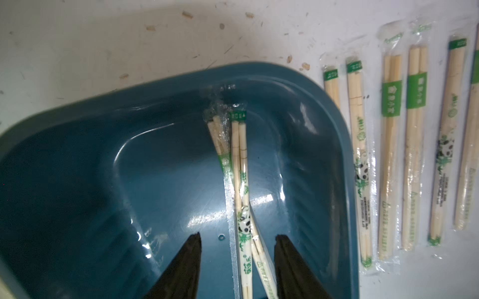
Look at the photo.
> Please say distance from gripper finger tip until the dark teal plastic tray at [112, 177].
10.3 cm
